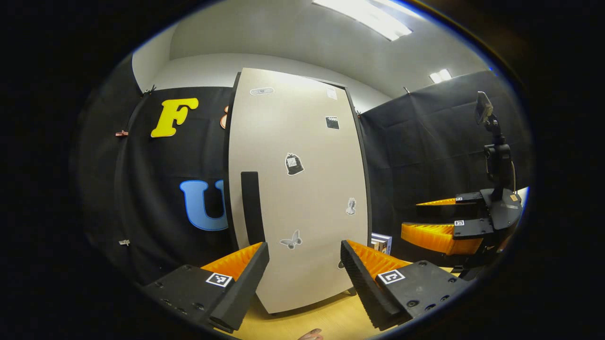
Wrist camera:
If you measured from the camera, how much farther would the spot at pixel (378,204) be than the spot at pixel (182,110)? (in cm) Round it.

About 57 centimeters

quick check: the spot at pixel (379,196) or the spot at pixel (332,169) closer to cam?

The spot at pixel (332,169)

What depth does the camera see the spot at pixel (282,90) at? (in cm) Round it.

About 37 centimeters

Find out if the spot at pixel (329,168) is farther than 62 centimeters from the camera
True or false?

False

Estimate depth: the spot at pixel (333,199). (in cm) Round it.

About 36 centimeters

Measure the spot at pixel (379,196) to the spot at pixel (282,90), straight line. (in cm) Round it.

About 122 centimeters

